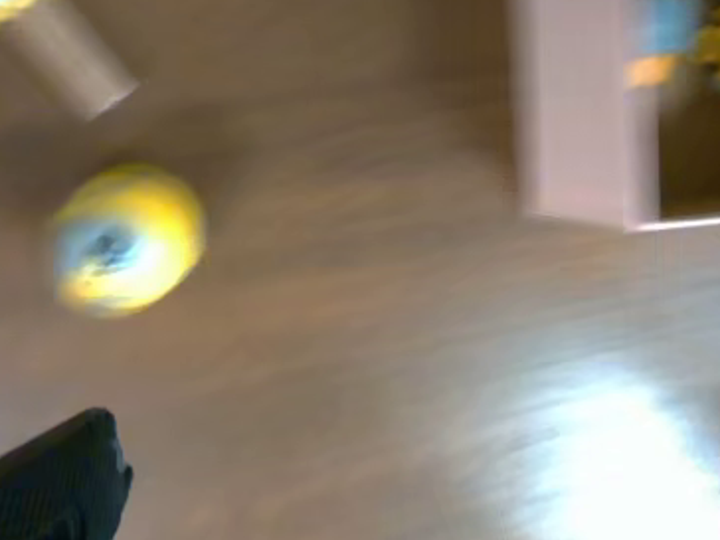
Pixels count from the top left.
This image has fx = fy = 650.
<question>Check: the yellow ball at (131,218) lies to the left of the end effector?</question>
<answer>yes</answer>
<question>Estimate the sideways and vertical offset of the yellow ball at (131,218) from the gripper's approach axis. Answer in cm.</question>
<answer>left by 12.5 centimeters; down by 4.6 centimeters</answer>
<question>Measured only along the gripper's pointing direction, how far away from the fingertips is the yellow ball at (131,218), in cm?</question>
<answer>16.5 centimeters</answer>
